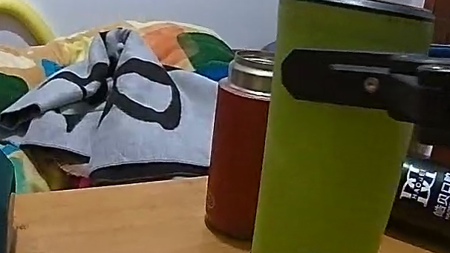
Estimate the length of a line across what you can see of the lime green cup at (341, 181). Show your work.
True span ≈ 5.8 cm
Opposite edges: (262, 173), (396, 188)
Apparent span = √((396 − 262)² + (188 − 173)²) = 135 px
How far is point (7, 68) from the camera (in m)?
0.847
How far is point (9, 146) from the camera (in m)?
0.618
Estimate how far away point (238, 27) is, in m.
2.038
